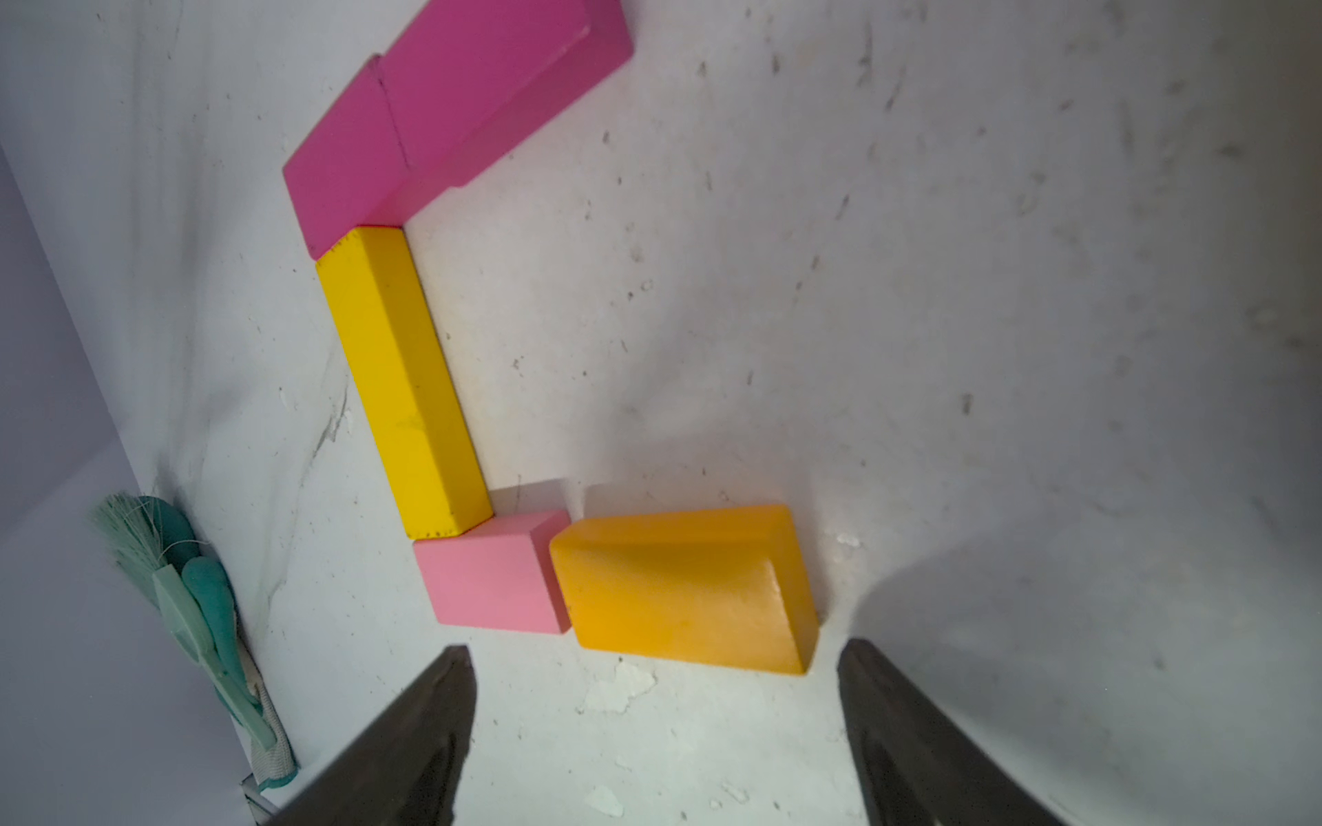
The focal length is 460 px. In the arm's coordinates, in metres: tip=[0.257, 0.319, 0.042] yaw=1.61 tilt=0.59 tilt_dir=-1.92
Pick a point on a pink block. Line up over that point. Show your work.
Pink block: pixel (489, 575)
Where the gripper would land: (684, 631)
Error right in the picture ~ -0.065 m
Error up in the picture ~ -0.008 m (measured in the arm's xy plane; from this camera angle, the point appears above the landing spot)
Picture right, in the arm's axes = (cos(yaw), sin(yaw)) = (cos(1.61), sin(1.61)) = (-0.039, 0.999)
Picture up, in the arm's axes = (-sin(yaw), cos(yaw)) = (-0.999, -0.039)
Move = error right * picture right + error up * picture up = -0.065 * (-0.039, 0.999) + (-0.008) * (-0.999, -0.039) = (0.011, -0.065) m
New position = tip + move = (0.257, 0.319) + (0.011, -0.065) = (0.268, 0.254) m
Length of the move = sqrt(0.011**2 + (-0.065)**2) = 0.066 m
Lined up to begin with (within 0.02 m)? 0.066 >= 0.02, so no
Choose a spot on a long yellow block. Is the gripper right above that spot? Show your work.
Long yellow block: pixel (369, 277)
Where the gripper would land: (684, 631)
Error right in the picture ~ -0.105 m
Error up in the picture ~ 0.073 m
Picture right, in the arm's axes = (cos(yaw), sin(yaw)) = (cos(1.61), sin(1.61)) = (-0.039, 0.999)
Picture up, in the arm's axes = (-sin(yaw), cos(yaw)) = (-0.999, -0.039)
Move = error right * picture right + error up * picture up = -0.105 * (-0.039, 0.999) + 0.073 * (-0.999, -0.039) = (-0.069, -0.108) m
New position = tip + move = (0.257, 0.319) + (-0.069, -0.108) = (0.188, 0.211) m
Length of the move = sqrt((-0.069)**2 + (-0.108)**2) = 0.128 m
Lined up (within 0.02 m)? 0.128 >= 0.02, so no
